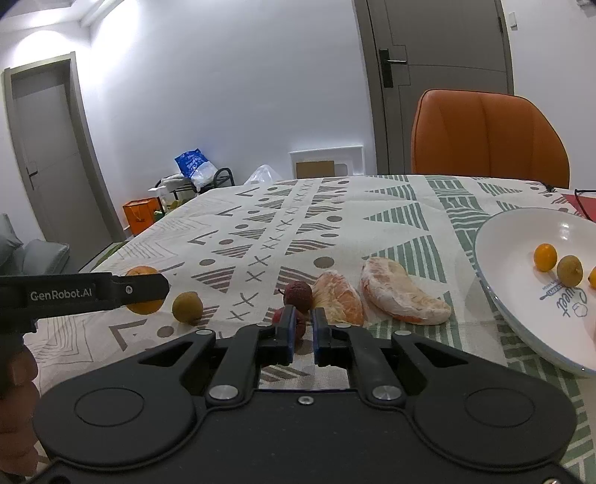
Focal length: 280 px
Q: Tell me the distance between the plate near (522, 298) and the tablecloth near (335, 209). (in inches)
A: about 9.9 inches
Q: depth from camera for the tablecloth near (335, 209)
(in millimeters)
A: about 364 millimeters
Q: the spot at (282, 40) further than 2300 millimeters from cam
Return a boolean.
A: false
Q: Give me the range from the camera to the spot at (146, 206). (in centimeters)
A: about 215.4 centimeters
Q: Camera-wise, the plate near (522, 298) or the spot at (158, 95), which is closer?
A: the plate near (522, 298)
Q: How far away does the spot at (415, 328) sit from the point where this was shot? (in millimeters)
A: about 179 millimeters
